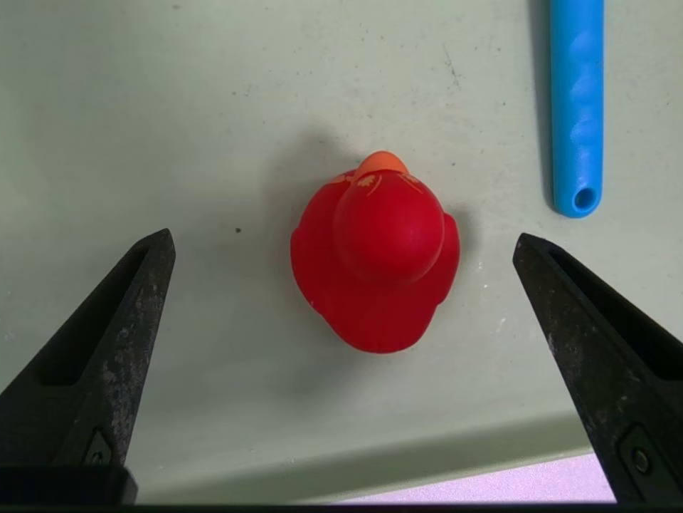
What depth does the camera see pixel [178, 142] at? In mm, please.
131 millimetres
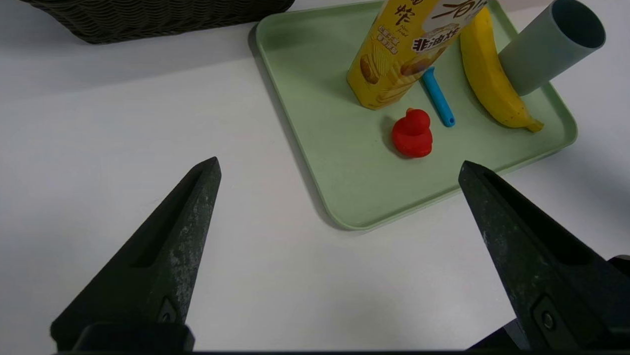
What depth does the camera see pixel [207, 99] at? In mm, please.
335 millimetres
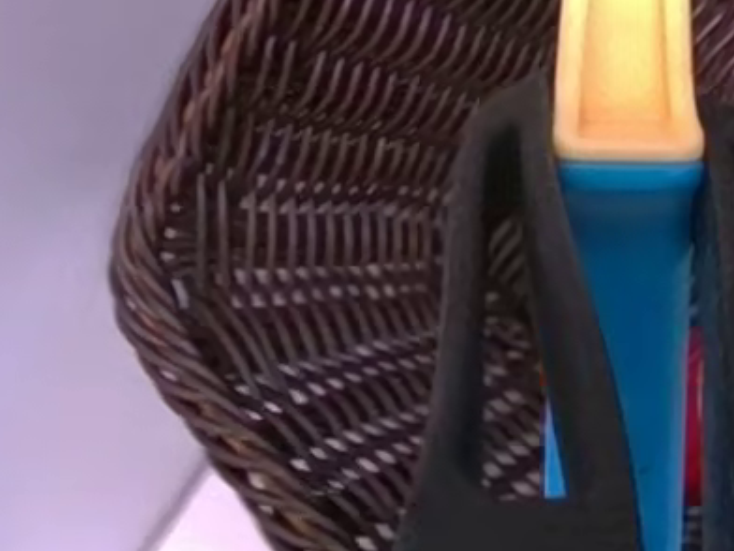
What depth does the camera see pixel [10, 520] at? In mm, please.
406 millimetres
